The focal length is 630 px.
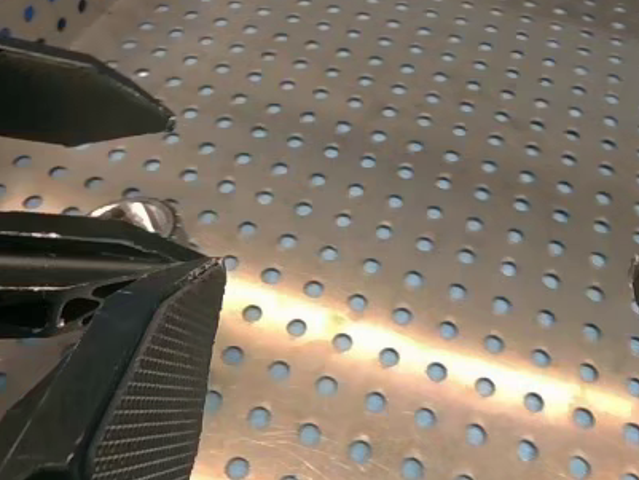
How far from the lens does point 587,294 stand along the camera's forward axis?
0.728ft

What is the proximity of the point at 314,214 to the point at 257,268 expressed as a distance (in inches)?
1.24

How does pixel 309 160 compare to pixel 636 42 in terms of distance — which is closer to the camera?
pixel 309 160

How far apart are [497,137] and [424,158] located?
0.122 ft

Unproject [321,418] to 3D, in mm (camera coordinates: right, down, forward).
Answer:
(1, 53, 190)

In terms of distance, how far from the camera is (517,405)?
0.638 ft

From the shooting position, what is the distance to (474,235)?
0.760ft

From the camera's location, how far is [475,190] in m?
0.248

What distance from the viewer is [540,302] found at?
217 millimetres

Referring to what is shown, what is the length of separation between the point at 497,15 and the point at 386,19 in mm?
60

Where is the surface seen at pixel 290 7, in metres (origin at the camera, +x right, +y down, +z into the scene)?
(-0.014, -0.117, 0.312)

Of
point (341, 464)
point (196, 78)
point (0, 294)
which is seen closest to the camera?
point (0, 294)

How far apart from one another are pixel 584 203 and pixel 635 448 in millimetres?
97

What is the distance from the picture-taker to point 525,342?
0.207 m

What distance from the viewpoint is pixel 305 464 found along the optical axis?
0.182m

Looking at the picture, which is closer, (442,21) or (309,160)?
(309,160)

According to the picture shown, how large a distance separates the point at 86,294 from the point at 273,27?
20.7cm

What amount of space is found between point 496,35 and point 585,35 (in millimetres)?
50

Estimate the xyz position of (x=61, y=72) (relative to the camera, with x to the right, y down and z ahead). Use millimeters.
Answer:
(-69, -45, 169)

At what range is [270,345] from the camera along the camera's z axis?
20.3 centimetres

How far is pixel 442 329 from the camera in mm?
211

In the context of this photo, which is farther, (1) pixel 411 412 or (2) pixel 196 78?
(2) pixel 196 78

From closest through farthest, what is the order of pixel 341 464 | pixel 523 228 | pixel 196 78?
pixel 341 464
pixel 523 228
pixel 196 78
